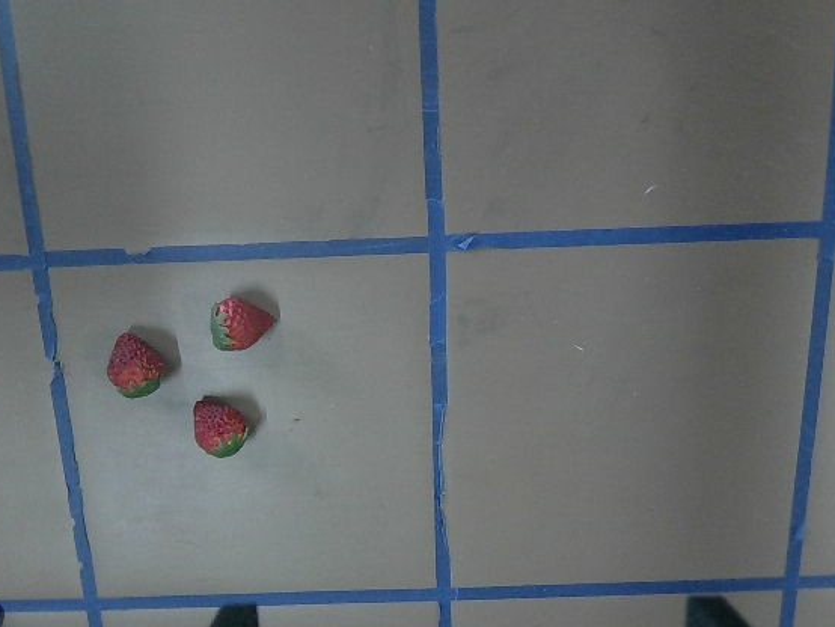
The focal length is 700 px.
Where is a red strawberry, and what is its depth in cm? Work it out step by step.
Location: (136, 368)
Opposite edges: (113, 351), (158, 387)
Apparent size = √((158 - 113)² + (387 - 351)²) = 58 px
Actual size ≈ 3.3 cm
Depth = focal length × actual size / apparent size = 700 × 3.3 / 58 = 39.8 cm
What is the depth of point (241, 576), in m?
0.48
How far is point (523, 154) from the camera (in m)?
0.41
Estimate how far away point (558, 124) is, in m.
0.41
